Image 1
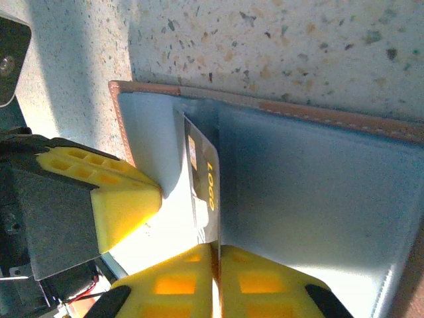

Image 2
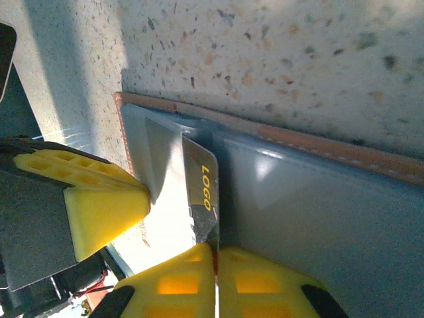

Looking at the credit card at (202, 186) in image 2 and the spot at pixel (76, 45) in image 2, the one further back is the spot at pixel (76, 45) in image 2.
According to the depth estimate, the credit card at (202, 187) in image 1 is 10.1 cm from the camera.
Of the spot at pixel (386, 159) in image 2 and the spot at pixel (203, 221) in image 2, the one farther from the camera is the spot at pixel (203, 221) in image 2.
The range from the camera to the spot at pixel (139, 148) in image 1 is 15.0 cm.
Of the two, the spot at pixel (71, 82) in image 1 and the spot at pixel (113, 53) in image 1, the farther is the spot at pixel (71, 82) in image 1.
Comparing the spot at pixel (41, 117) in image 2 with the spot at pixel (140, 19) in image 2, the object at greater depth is the spot at pixel (41, 117) in image 2.
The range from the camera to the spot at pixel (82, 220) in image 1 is 11.9 cm.
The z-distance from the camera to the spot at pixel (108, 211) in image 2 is 11.9 cm.
